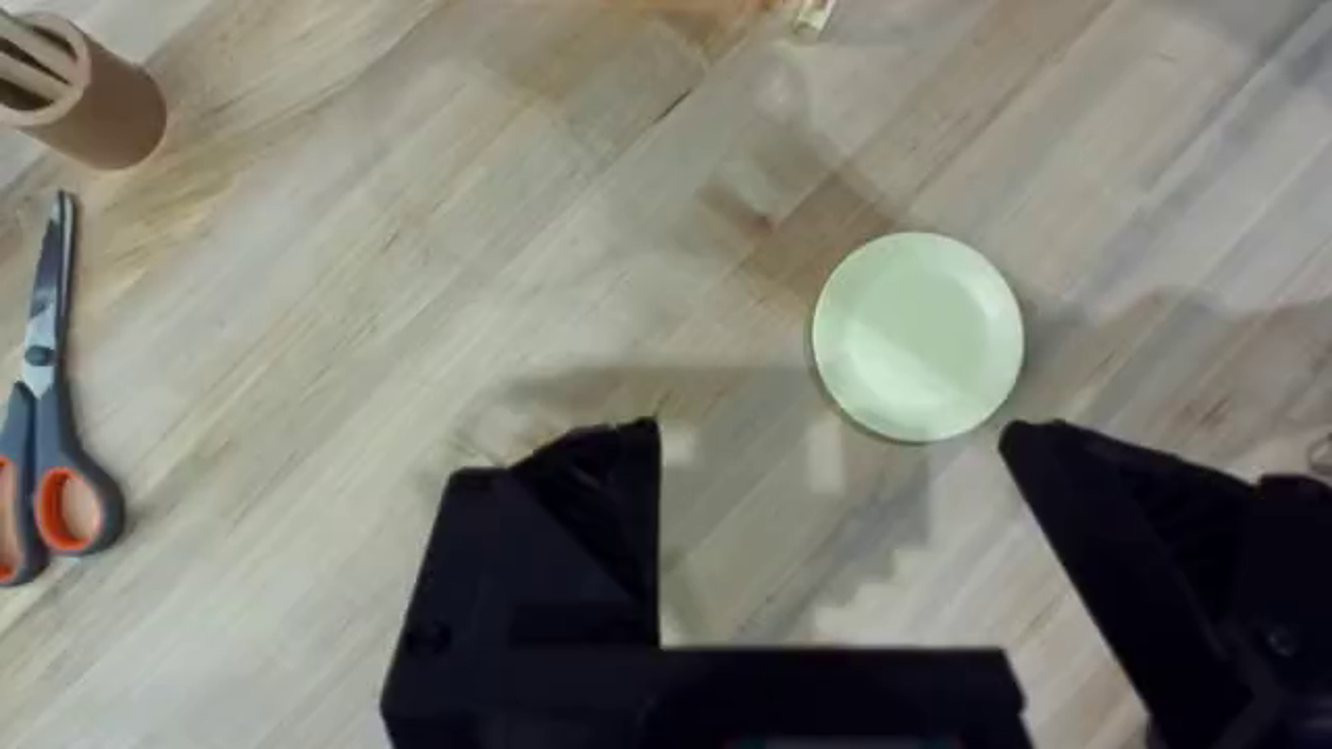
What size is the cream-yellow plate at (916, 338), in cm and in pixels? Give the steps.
Physical size ~ 11.7 cm
Edges: (808, 337), (1025, 337)
Apparent size = 1025 - 808 = 217 px
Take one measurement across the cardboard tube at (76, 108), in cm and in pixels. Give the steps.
Physical size ~ 5.5 cm
Edges: (58, 148), (104, 50)
Apparent size = sqrt((104 - 58)**2 + (148 - 50)**2) = 108 px
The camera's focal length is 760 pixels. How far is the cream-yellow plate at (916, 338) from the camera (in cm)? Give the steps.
Depth = focal length * physical size / apparent size = 760 * 11.7 / 217 = 41.0 cm
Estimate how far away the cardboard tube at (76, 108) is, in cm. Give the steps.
Depth = focal length * physical size / apparent size = 760 * 5.5 / 108 = 38.7 cm
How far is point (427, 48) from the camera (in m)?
0.431
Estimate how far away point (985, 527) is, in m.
0.410
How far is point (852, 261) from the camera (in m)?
0.417
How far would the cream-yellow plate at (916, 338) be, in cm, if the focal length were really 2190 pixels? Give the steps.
Depth = focal length * physical size / apparent size = 2190 * 11.7 / 217 = 118.1 cm
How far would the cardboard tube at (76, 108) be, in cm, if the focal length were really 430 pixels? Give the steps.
Depth = focal length * physical size / apparent size = 430 * 5.5 / 108 = 21.9 cm
